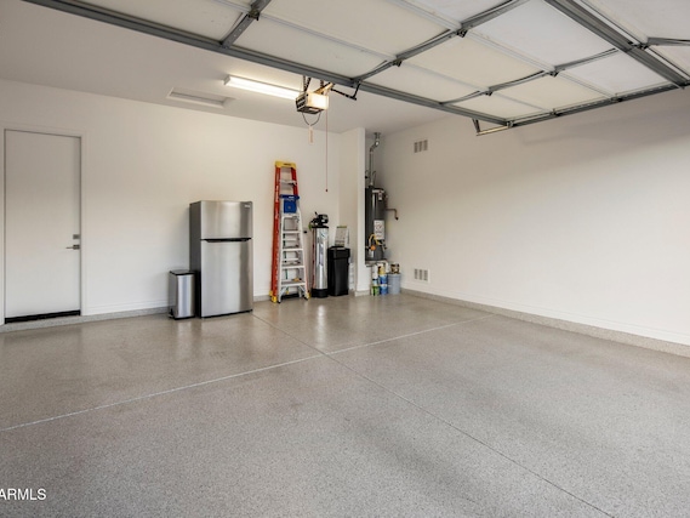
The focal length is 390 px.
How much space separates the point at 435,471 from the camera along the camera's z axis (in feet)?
6.87

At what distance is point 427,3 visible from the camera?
236cm

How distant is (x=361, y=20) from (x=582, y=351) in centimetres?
383

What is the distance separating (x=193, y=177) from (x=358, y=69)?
3.57 meters

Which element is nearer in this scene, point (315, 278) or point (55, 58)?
point (55, 58)

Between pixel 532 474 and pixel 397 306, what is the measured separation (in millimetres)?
4229

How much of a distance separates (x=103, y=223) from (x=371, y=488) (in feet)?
16.7

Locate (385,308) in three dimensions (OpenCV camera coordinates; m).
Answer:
(0.63, 0.78, 6.10)

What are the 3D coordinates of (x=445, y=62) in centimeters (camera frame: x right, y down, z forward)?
(84, -163, 323)

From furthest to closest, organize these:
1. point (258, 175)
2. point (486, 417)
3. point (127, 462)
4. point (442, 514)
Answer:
point (258, 175) → point (486, 417) → point (127, 462) → point (442, 514)

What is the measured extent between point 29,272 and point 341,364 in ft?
13.9

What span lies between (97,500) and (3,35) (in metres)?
4.13

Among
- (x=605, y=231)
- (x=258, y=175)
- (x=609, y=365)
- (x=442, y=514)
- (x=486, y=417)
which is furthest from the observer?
(x=258, y=175)

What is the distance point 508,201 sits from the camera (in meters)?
5.55

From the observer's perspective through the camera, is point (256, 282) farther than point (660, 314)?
Yes

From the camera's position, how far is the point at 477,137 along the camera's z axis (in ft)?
19.6

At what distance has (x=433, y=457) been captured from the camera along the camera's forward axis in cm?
221

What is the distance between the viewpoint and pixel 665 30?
2.52 m

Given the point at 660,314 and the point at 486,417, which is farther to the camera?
the point at 660,314

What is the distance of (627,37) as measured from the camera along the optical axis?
2.66m

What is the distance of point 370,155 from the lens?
25.3 ft

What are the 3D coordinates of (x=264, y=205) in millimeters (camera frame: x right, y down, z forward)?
(-1374, -917, 6683)

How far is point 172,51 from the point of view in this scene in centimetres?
389
